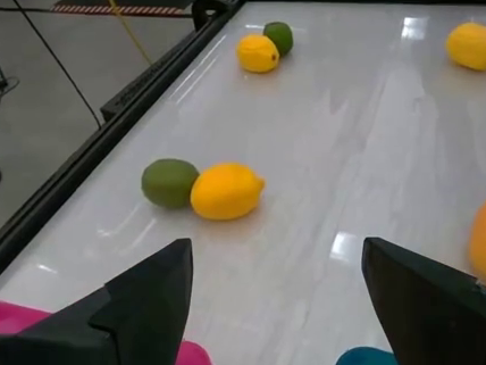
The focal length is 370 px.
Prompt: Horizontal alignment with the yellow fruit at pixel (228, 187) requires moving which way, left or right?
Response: Left

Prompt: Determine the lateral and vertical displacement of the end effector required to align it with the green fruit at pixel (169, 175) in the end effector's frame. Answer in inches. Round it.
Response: 3 in left; 2 in down

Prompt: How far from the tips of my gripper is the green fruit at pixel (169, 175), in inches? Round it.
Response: 11 in

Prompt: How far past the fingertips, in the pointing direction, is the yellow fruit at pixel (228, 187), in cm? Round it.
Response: 23 cm

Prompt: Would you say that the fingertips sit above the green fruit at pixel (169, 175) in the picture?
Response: No

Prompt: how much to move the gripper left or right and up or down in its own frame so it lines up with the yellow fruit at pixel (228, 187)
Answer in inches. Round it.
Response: 1 in left; 2 in down

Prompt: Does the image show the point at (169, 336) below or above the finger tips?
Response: Below

